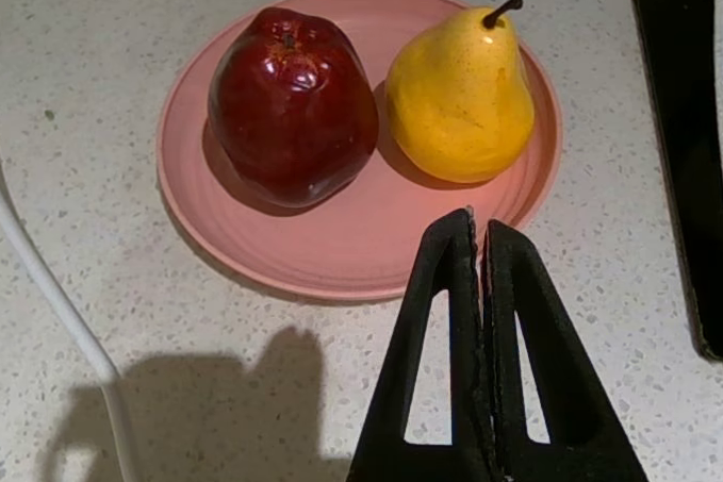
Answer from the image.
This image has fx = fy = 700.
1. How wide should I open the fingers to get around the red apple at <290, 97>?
I'd put it at 0.06 meters.
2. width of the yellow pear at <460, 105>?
0.06 meters or so.
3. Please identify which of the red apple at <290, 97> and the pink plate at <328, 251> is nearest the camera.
Looks like the red apple.
